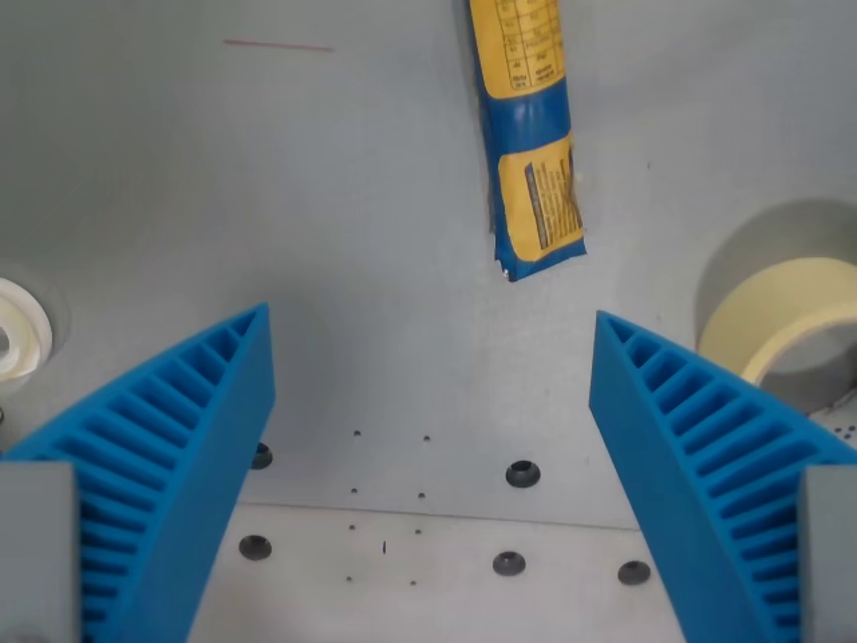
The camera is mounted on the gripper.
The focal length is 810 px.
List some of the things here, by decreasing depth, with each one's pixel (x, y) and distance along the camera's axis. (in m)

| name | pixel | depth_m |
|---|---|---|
| white tape roll | [26, 328] | 0.376 |
| beige masking tape roll | [784, 304] | 0.348 |
| blue and yellow packet | [518, 44] | 0.302 |

